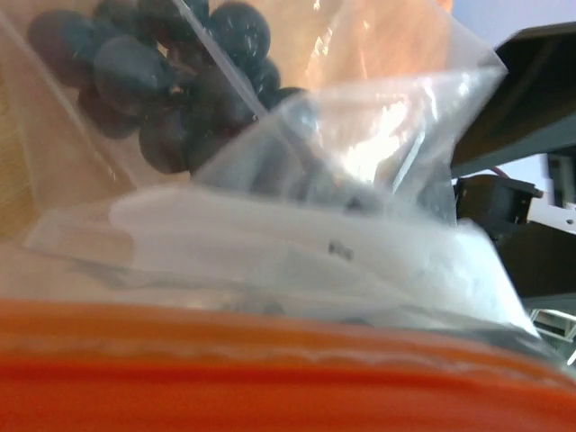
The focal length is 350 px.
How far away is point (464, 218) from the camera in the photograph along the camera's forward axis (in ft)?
1.245

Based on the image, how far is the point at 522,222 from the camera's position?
0.363 meters

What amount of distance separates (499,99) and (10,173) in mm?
173

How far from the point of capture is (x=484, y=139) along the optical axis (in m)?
0.132

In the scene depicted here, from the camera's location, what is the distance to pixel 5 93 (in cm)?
9.6

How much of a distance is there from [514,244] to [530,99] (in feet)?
0.316

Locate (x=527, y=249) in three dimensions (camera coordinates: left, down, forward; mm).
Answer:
(-129, 17, 191)

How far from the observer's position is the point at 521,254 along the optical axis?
0.190 m

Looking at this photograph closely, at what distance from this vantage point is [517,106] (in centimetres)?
13.3

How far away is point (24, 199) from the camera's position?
0.105 m

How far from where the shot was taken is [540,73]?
13.4 centimetres

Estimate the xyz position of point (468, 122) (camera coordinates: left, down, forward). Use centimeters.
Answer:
(-7.0, -3.8, 13.9)

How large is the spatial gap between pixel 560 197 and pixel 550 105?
0.089 m

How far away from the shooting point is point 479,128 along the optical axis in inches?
5.36

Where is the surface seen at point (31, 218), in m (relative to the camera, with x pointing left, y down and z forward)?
(0.081, 0.000, 0.108)
